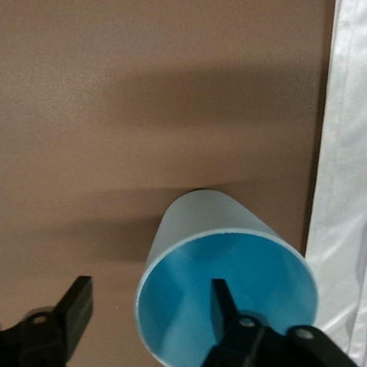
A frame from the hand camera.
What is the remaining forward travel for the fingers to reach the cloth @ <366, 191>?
About 33 mm
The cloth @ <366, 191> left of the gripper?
No
